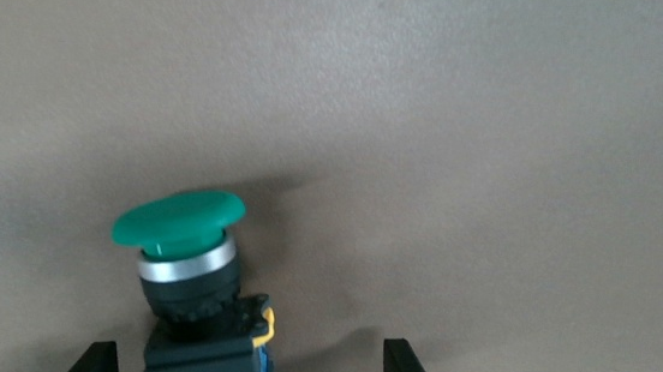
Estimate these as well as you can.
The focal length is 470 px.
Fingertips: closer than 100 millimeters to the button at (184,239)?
Yep.
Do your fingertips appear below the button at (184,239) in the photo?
Yep.
